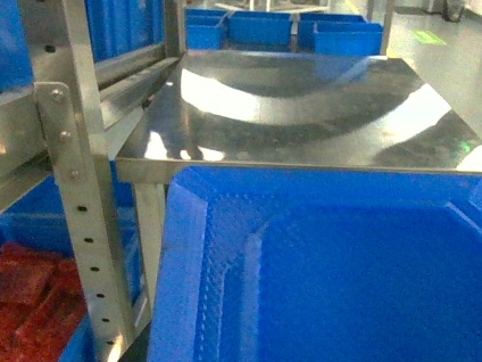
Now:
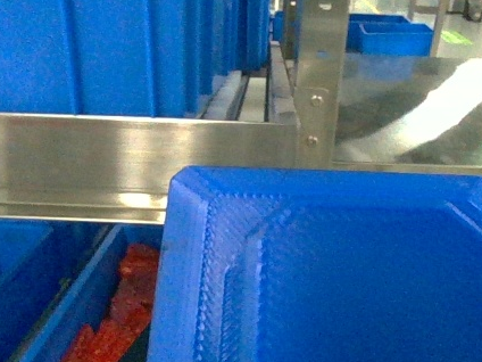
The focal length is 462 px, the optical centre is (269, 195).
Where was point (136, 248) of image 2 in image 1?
[12, 247]
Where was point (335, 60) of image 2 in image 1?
[71, 54]
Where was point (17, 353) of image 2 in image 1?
out of view
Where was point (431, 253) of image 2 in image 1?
on the gripper
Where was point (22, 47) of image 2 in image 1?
out of view
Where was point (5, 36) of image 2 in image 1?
out of view
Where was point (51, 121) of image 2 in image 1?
out of view
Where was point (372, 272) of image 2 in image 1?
on the gripper
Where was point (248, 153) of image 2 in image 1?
out of view
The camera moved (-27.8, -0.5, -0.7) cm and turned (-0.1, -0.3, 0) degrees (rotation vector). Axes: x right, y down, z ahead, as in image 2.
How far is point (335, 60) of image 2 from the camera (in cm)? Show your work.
In image 1: (71, 54)
Lens distortion: small
Without the rotation = (71, 54) rotated by (0.1, 0.3, 0) degrees = (74, 53)
Shift in x = 74 − 335 = -261 px
Pixels from centre = 74 − 269 = -195 px
Depth = (focal length × move right − pixels from centre × move ahead) / shift = (462 × (-27.8) − (-195) × (-0.7)) / (-261) = (-12843.6 − 136.5) / (-261) = -12980.1 / (-261) = 49.7 cm
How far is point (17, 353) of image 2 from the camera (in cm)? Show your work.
In image 1: out of view, so can't triangulate
Depth by eye ≈ 86.7 cm
